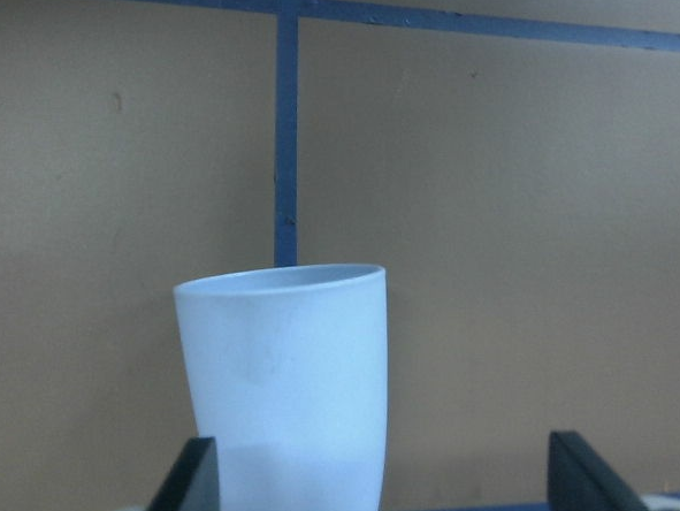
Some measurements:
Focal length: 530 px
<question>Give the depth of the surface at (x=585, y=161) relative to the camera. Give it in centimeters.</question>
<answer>I'd estimate 27.1 centimeters.</answer>
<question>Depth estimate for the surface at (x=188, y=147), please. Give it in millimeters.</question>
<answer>236 millimeters from the camera.</answer>
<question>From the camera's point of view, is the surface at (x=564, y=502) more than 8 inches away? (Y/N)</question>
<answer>N</answer>
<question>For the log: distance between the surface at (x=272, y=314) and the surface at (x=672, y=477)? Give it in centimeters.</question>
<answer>Just about 23.9 centimeters.</answer>
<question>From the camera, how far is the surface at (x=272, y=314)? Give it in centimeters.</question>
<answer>The surface at (x=272, y=314) sits about 16.9 centimeters away.</answer>
